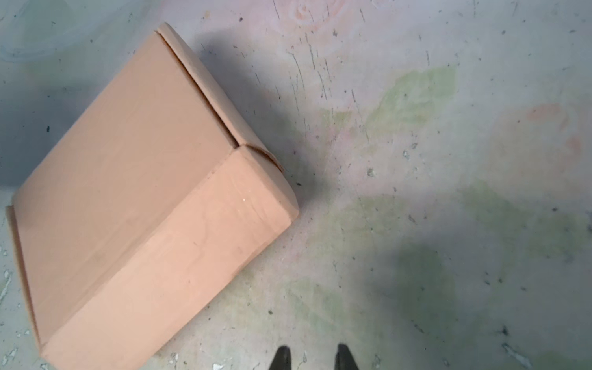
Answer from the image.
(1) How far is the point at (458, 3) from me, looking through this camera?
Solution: 15.1 cm.
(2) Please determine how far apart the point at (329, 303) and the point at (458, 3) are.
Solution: 16.9 cm.
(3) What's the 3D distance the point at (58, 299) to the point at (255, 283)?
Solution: 10.0 cm.
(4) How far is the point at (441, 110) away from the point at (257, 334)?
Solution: 15.2 cm.
